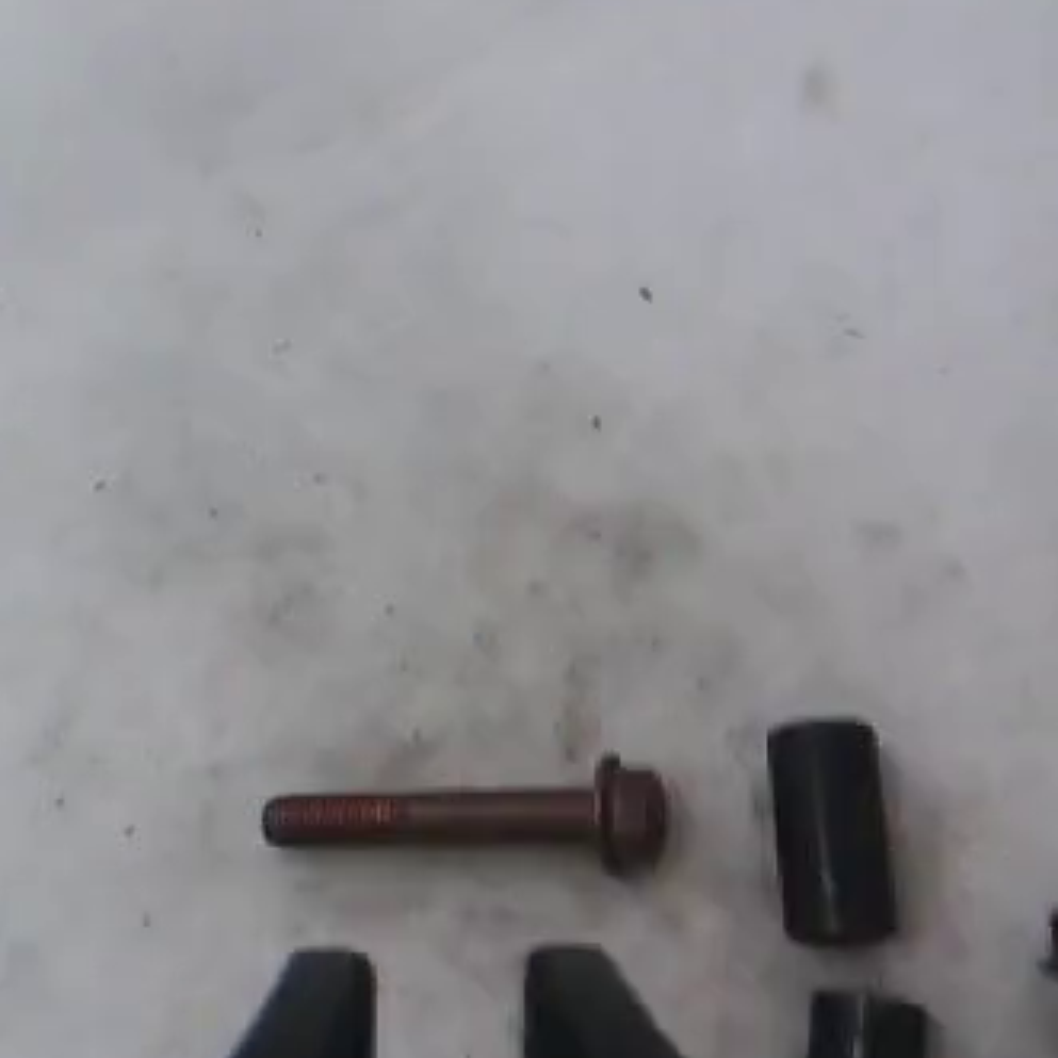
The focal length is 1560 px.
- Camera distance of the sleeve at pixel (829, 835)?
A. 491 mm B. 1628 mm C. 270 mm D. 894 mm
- C.
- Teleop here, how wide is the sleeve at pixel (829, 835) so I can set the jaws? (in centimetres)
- 1.8 cm
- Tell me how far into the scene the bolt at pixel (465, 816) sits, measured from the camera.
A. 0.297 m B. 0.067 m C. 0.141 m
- A.
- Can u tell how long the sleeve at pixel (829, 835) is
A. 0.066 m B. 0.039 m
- B.
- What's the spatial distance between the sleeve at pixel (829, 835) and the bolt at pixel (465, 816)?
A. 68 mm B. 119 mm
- A.
